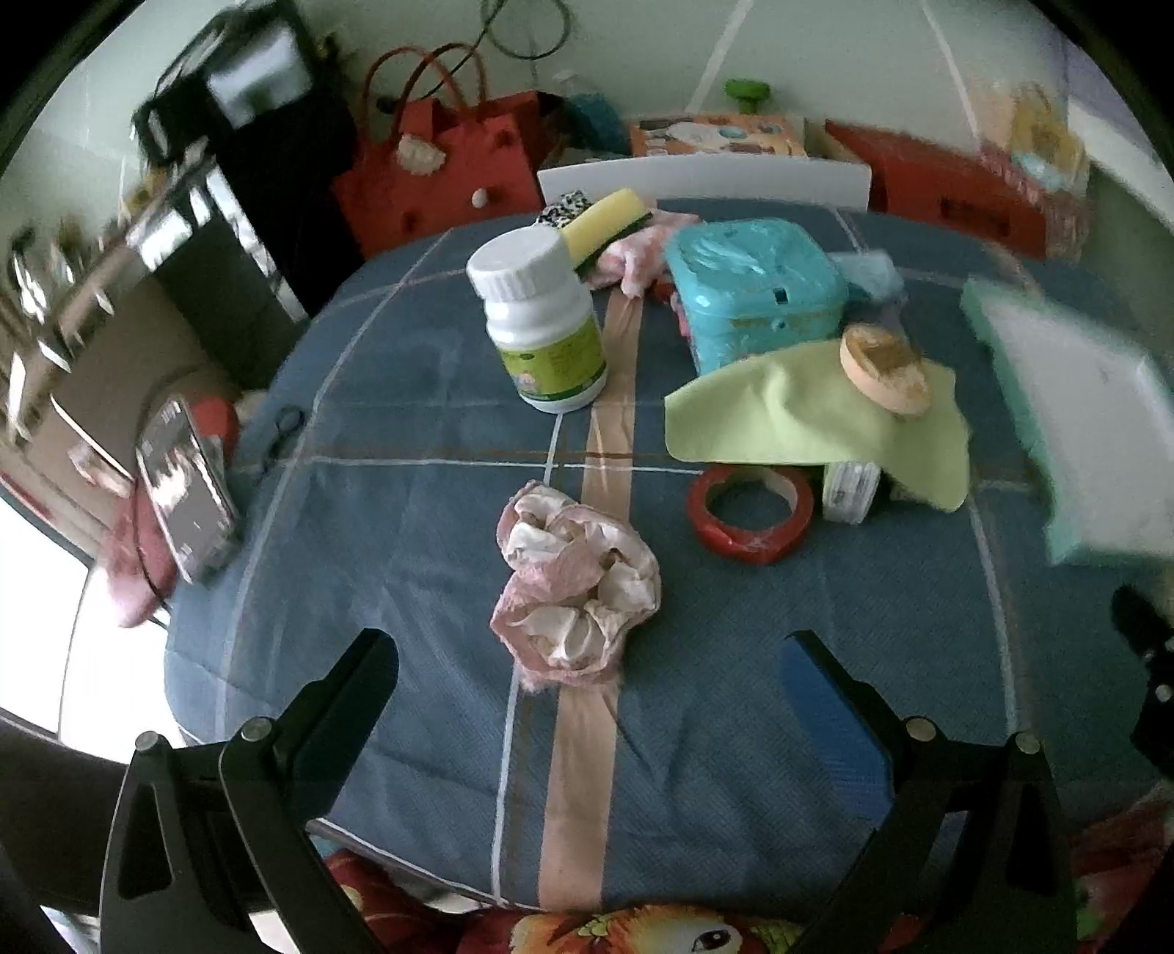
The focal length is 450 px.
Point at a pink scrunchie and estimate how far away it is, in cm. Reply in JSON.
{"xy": [577, 588], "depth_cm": 17.3}
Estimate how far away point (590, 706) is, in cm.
17.5
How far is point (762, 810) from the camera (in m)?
0.136
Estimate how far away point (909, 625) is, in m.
0.159
